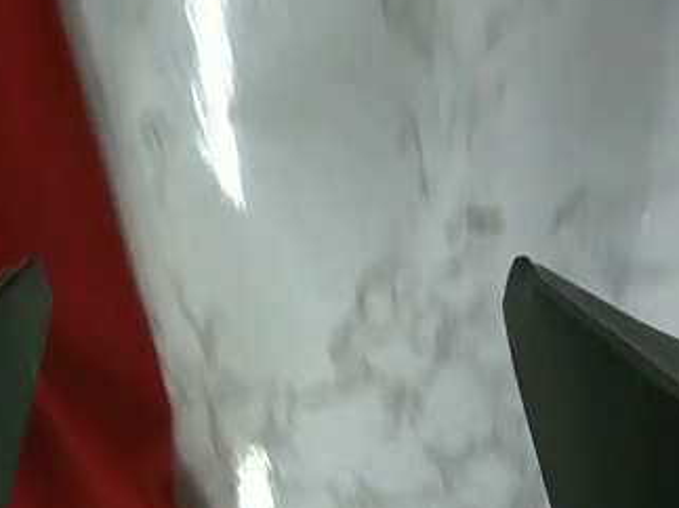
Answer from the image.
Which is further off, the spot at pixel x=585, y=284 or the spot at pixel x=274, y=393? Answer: the spot at pixel x=274, y=393
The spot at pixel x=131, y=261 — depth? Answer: 0.219 m
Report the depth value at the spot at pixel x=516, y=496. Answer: 0.228 m
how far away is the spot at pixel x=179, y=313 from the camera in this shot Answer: 0.223 m
